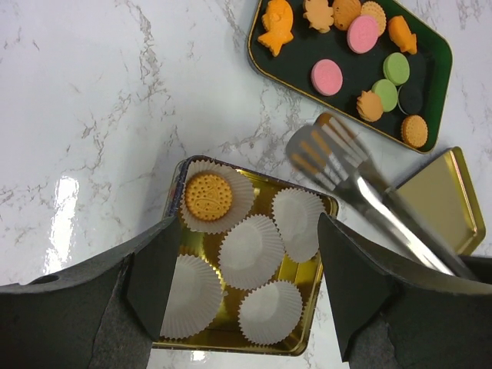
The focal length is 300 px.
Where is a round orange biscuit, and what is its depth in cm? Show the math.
Pixel: (209, 192)
Endpoints: (208, 174), (208, 221)
Apparent span = 221 − 174 = 47 px
Actual span ≈ 4.7 cm
Depth = focal length × actual span ÷ apparent span = 300 × 4.7 ÷ 47 = 30.0 cm
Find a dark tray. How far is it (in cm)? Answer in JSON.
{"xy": [289, 68], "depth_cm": 35.9}
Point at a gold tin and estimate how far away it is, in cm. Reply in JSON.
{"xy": [223, 336], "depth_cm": 29.5}
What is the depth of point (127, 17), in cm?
29.0
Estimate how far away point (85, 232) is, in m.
0.28
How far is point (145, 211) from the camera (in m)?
0.30
